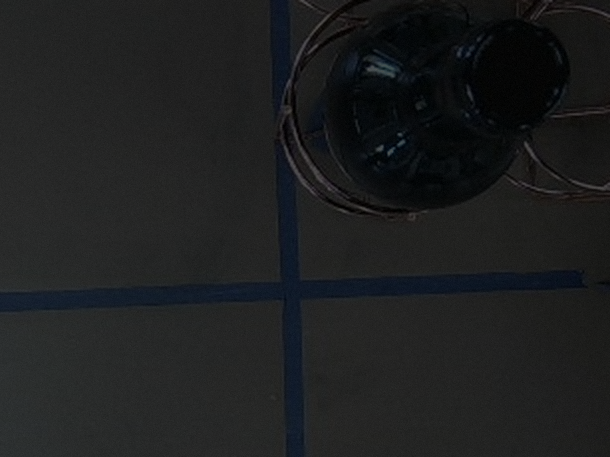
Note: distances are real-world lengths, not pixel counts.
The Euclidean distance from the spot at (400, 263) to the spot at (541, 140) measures 98 mm.
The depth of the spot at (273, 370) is 478 mm.
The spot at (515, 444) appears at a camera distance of 486 mm.
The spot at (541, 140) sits 487 mm from the camera.
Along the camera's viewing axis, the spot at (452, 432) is 484 mm out.
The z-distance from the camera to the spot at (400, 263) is 481 mm.
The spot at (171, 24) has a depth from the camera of 473 mm.
